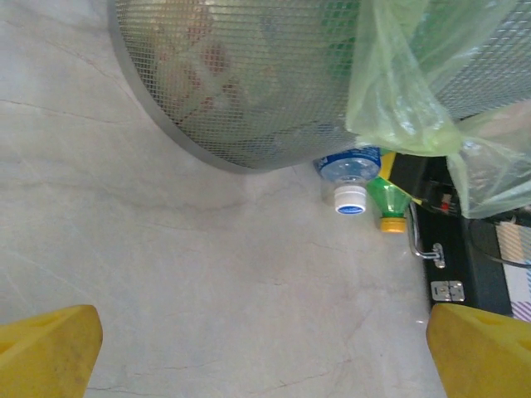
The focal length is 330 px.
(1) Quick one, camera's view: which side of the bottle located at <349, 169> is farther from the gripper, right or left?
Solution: right
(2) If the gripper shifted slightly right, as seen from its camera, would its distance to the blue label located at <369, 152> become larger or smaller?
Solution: smaller
